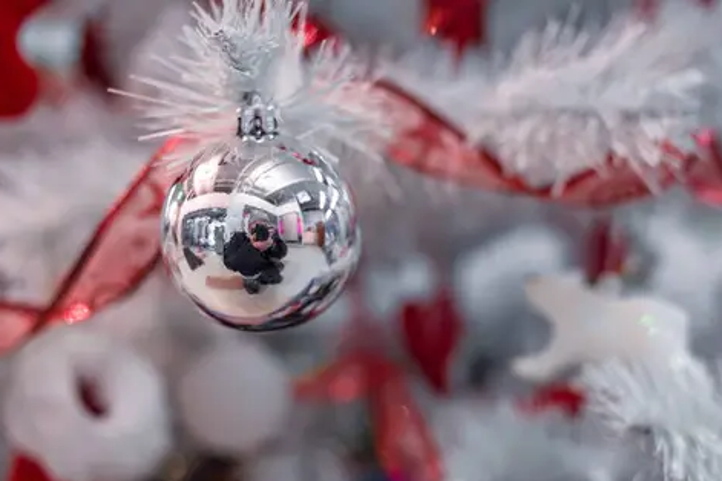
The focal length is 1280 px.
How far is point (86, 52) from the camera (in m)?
0.659
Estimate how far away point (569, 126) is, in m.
0.520
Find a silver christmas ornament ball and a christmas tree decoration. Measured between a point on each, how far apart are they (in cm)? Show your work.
Silver christmas ornament ball: at (261, 235), depth: about 41.3 cm
Christmas tree decoration: at (598, 327), depth: about 55.1 cm
Difference across the image: about 13.3 cm
Depth difference = 55.1 - 41.3 = 13.8 cm
Total distance = sqrt(difference across the image^2 + depth difference^2) = sqrt(13.3^2 + 13.8^2) = 19.2 cm
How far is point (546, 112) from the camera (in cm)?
52.9
